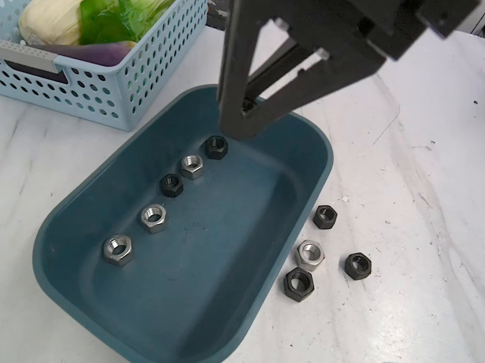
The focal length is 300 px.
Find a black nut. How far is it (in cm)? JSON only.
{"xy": [299, 286], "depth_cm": 26.6}
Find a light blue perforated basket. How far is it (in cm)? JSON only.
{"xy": [106, 95], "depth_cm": 31.1}
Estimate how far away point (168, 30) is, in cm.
35.7
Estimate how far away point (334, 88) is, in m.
0.12
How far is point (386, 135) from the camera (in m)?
0.38
